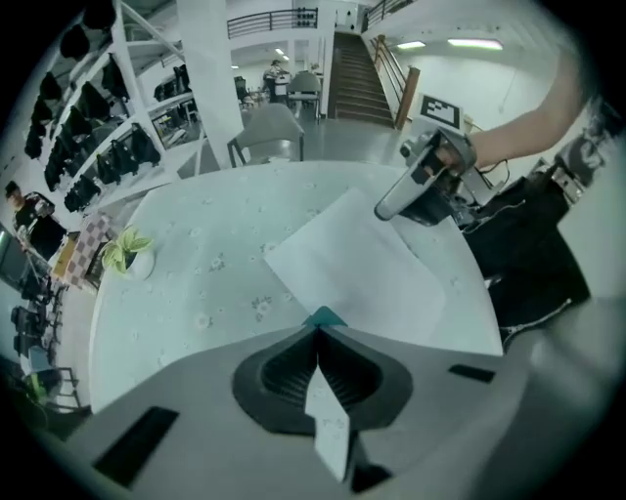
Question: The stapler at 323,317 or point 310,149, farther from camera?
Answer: point 310,149

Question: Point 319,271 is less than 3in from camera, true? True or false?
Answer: false

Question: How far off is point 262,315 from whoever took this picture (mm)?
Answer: approx. 157mm

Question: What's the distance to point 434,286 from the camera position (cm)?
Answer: approx. 18cm

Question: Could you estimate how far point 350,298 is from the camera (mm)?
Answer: approx. 172mm

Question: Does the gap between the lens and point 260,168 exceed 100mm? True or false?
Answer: true

